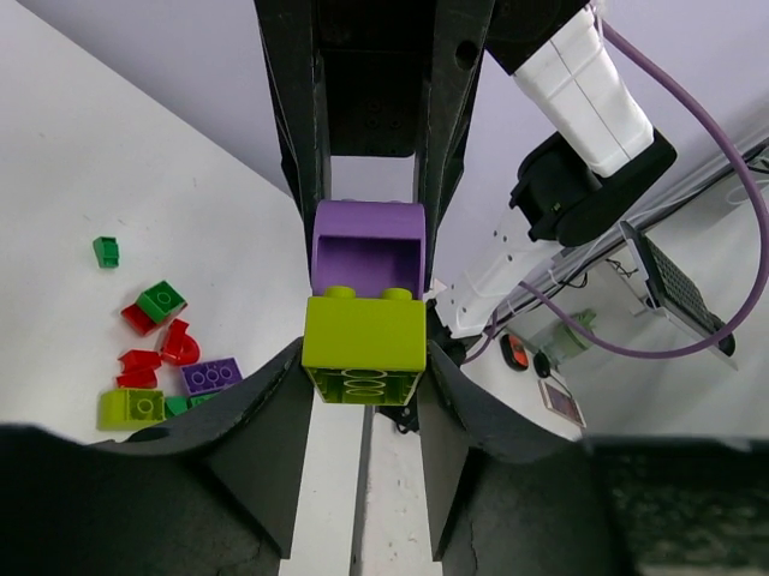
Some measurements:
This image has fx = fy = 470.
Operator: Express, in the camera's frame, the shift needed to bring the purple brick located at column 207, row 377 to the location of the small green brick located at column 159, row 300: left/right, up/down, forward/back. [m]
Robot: Left 0.045 metres, up 0.078 metres and back 0.008 metres.
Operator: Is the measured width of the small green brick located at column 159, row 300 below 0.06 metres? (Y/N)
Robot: Y.
